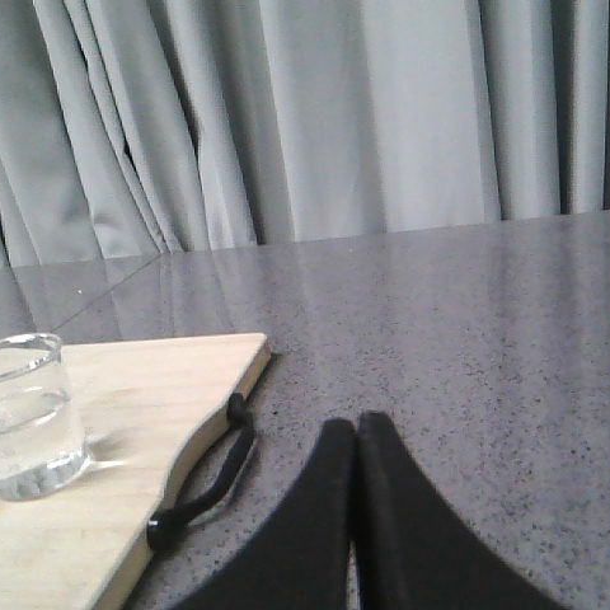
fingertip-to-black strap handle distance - 173 mm.
